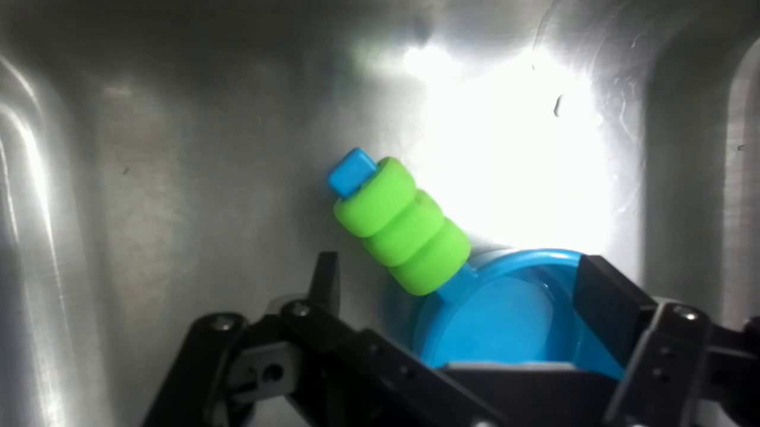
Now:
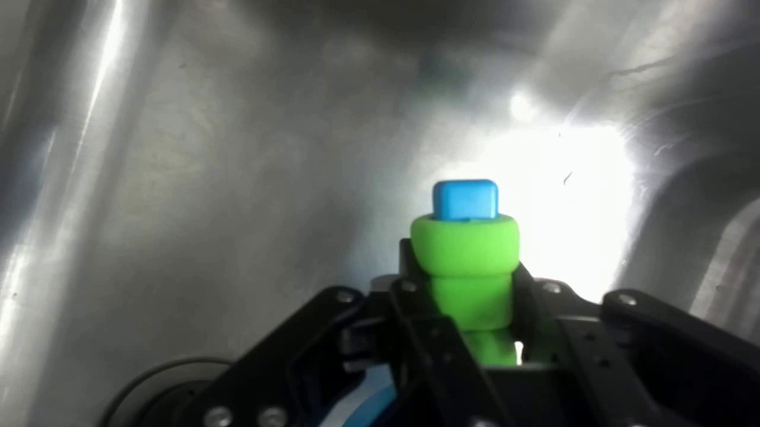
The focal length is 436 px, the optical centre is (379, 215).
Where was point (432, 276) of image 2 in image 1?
moved
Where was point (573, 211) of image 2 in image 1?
[574, 137]
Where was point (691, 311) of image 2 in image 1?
[726, 181]
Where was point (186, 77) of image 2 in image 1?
[135, 181]
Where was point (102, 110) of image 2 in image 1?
[66, 253]
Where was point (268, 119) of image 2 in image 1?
[237, 185]
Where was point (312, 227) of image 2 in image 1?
hidden
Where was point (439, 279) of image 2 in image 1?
moved
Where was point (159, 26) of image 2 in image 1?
[81, 142]
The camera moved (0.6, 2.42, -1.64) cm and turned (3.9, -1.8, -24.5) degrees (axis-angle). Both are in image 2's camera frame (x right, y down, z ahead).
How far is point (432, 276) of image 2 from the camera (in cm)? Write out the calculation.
Same point in image 1: it moved, so can't triangulate
Depth ≈ 14.0 cm
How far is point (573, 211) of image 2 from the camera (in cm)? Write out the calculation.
Same point in image 1: (574, 137)
Lens distortion: small
Corrected for the turn = (574, 137) rotated by (-3.9, 1.8, 24.5) degrees = (598, 257)
Parallax in y = 257 - 211 = 46 px
Pixels from centre = 257 - 215 = 42 px
Depth = (focal length * move down - pixels from centre * move ahead) / parallax = (436 * 2.42 - 42 * (-1.64)) / 46 = (1055.12 - (-68.88)) / 46 = 1124 / 46 = 24.4 cm
